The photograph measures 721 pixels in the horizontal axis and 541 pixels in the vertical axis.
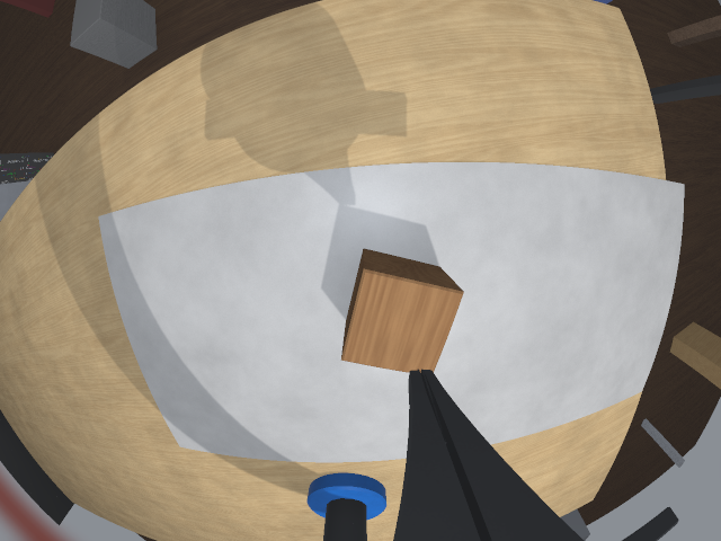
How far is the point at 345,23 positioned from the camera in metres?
0.16

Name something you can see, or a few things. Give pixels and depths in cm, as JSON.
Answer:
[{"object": "cube", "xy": [399, 313], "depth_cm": 15.2}]

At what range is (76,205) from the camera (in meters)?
0.19

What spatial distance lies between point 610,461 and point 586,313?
35.4cm

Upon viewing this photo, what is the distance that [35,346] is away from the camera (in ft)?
0.79

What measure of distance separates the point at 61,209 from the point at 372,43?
33.2 cm

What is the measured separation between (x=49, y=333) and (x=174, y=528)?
466 millimetres

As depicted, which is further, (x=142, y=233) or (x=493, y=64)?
(x=142, y=233)

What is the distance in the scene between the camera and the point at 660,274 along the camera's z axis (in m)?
0.20

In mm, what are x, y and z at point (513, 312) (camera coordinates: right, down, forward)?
(121, 34, 212)

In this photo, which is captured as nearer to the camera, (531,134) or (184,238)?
(531,134)

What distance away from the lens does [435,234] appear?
0.643ft

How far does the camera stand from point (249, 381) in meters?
0.23

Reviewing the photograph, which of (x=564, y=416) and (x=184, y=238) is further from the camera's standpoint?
(x=564, y=416)

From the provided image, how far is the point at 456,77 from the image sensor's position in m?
0.17

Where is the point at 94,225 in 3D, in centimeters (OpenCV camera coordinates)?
(-24.9, -4.2, 19.4)

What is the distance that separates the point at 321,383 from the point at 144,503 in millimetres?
533

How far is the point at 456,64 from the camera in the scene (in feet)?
0.54
